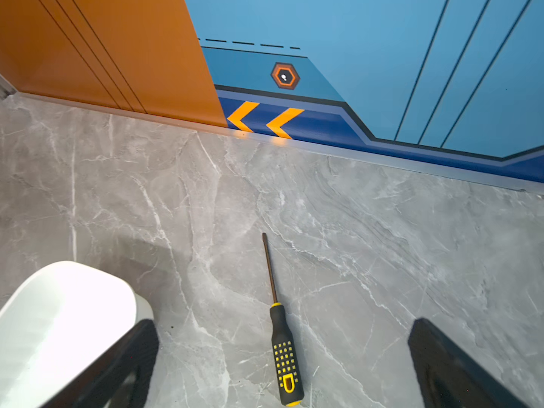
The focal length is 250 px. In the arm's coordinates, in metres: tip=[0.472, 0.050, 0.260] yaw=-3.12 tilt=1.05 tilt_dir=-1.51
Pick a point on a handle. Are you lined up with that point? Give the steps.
Handle: at (283, 344)
Spot straight below the gripper: (302, 355)
Offset right in the image ≈ -0.021 m
Offset up in the image ≈ 0.010 m
Image right, in the arm's axes = (cos(yaw), sin(yaw)) = (cos(-3.12), sin(-3.12)) = (-1.000, -0.022)
Image up, in the arm's axes = (-sin(yaw), cos(yaw)) = (0.022, -1.000)
Move = offset right × image right + offset up × image up = -0.021 × (-1.000, -0.022) + 0.010 × (0.022, -1.000) = (0.021, -0.010) m
Target = tip + move = (0.472, 0.050) + (0.021, -0.010) = (0.493, 0.040) m
Distance to move = √(0.021² + (-0.010)²) = 0.023 m
Lined up (within 0.02 m)? 0.023 ≥ 0.02, so no
